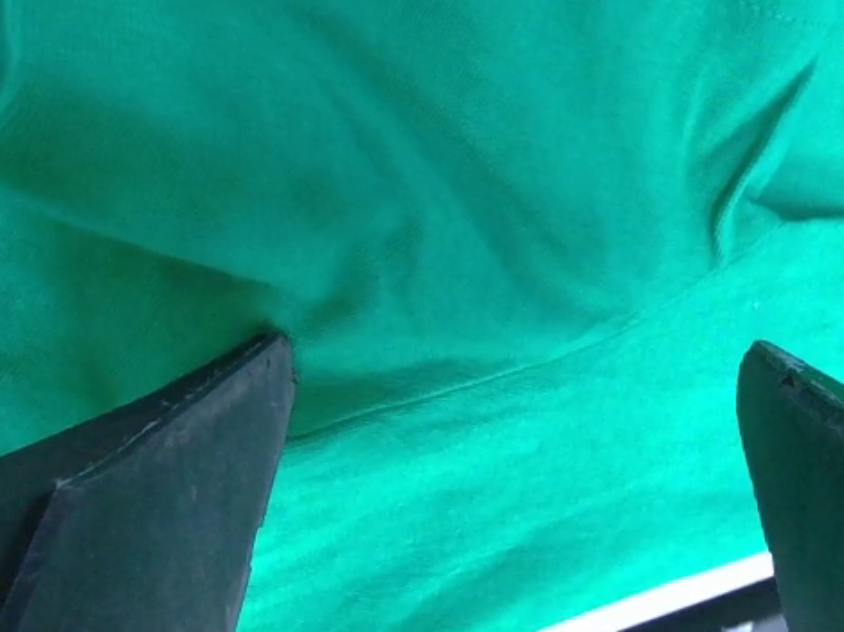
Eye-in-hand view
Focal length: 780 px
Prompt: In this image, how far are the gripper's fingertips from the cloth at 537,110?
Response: About 4.9 cm from the cloth at 537,110.

